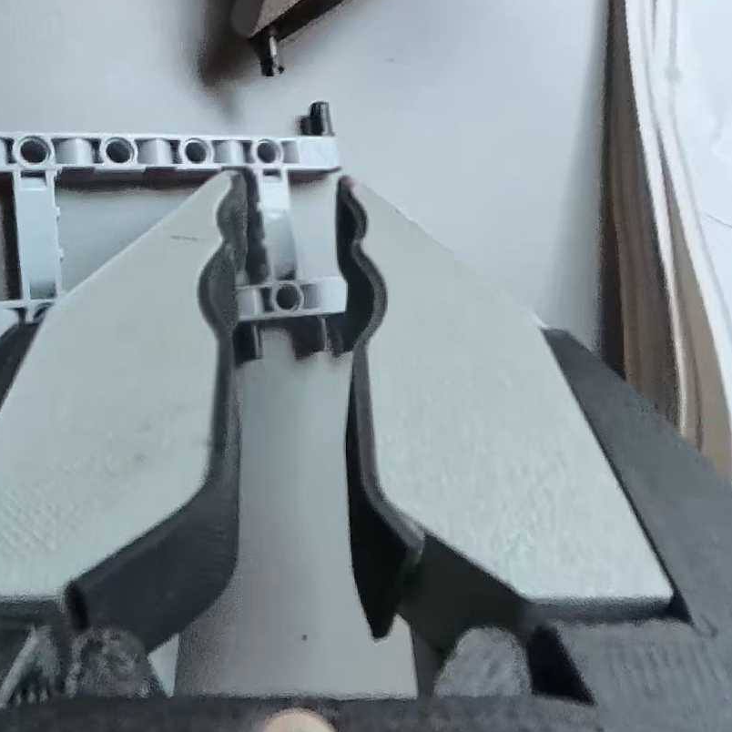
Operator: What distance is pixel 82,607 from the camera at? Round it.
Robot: around 0.07 m
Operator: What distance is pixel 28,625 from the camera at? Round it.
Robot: around 0.06 m
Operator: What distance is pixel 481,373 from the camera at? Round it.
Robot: around 0.09 m
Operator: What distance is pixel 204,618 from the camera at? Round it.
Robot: around 0.15 m
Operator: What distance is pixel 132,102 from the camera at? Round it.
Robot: around 0.15 m
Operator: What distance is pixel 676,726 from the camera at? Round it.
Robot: around 0.06 m
